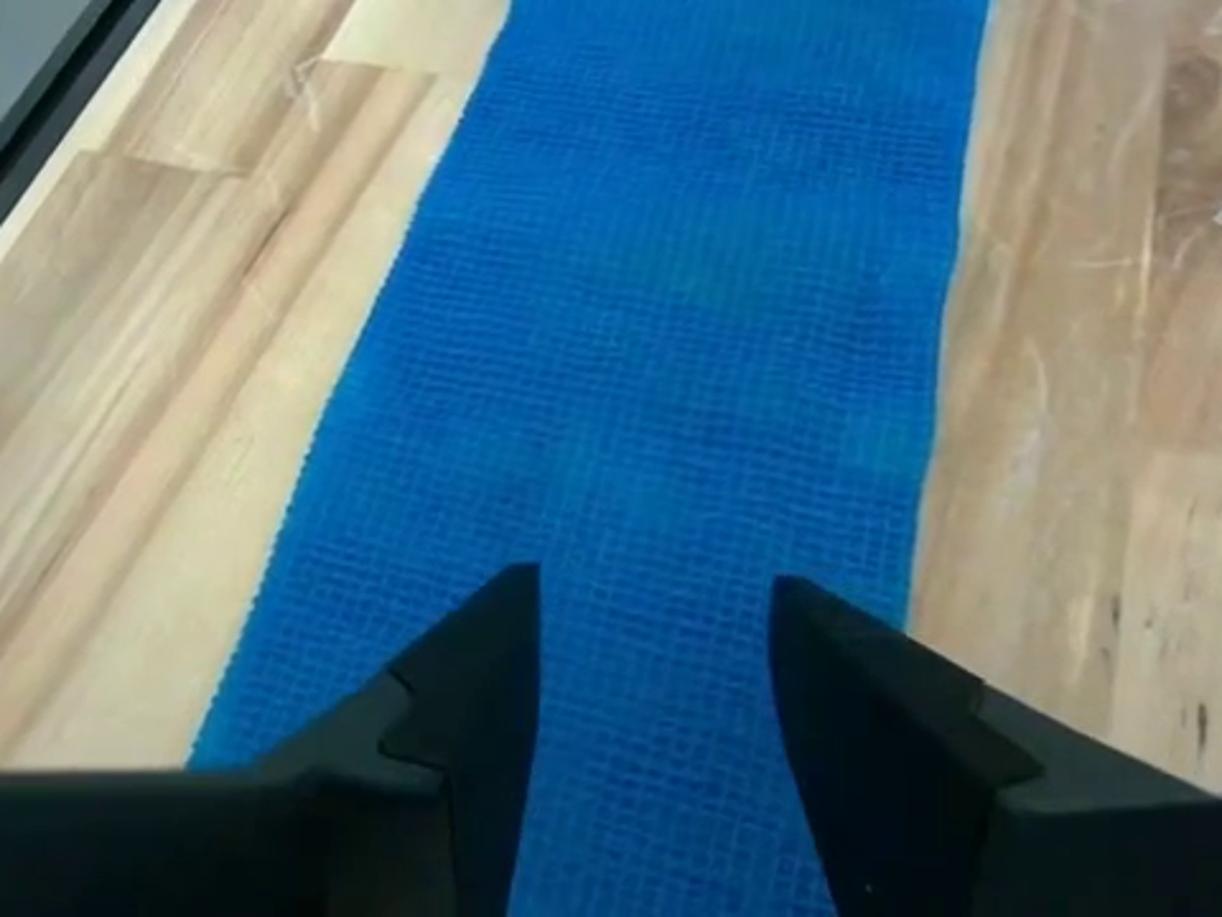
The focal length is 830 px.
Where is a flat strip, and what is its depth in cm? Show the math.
Location: (655, 459)
Opposite edges: (352, 361), (918, 499)
Apparent size = sqrt((918 - 352)^2 + (499 - 361)^2) = 583 px
Real size ≈ 10.1 cm
Depth = focal length * real size / apparent size = 830 * 10.1 / 583 = 14.4 cm
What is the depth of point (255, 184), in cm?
17.5
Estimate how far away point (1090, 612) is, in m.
0.12
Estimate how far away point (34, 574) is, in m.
0.14
